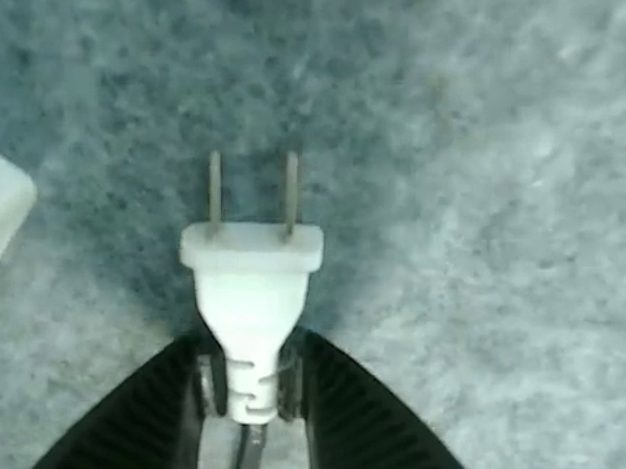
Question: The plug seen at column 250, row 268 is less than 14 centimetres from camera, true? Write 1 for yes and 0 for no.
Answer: 1

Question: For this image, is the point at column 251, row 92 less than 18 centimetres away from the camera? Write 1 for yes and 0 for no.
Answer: 1

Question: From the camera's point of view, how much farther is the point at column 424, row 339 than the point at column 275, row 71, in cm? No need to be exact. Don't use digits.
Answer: Two centimetres

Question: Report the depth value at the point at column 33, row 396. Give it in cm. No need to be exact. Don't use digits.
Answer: Eleven centimetres

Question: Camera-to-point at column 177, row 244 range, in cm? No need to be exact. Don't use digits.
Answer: Ten centimetres

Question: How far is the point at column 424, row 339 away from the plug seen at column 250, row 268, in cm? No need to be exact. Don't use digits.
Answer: Four centimetres

